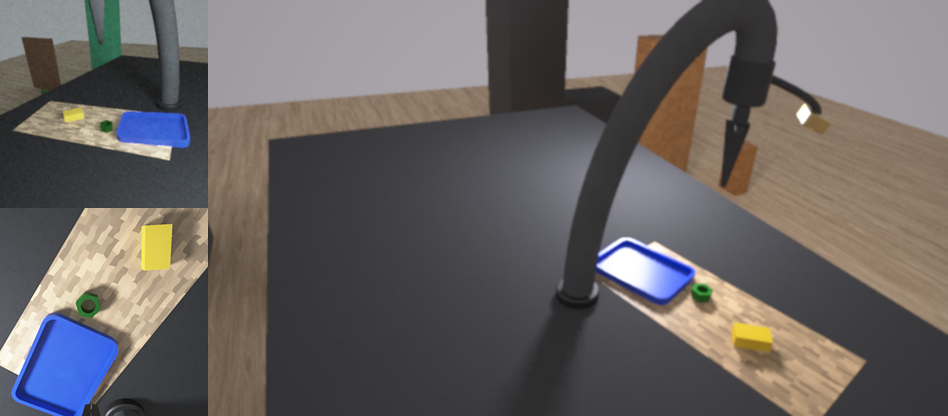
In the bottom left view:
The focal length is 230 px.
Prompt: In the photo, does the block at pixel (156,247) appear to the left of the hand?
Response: Nope

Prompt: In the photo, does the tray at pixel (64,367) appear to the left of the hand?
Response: Yep

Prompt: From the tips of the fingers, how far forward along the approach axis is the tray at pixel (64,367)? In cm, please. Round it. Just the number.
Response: 26

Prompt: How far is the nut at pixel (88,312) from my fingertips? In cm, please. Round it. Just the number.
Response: 25

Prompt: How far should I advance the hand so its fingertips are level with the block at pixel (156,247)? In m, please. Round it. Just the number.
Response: 0.24

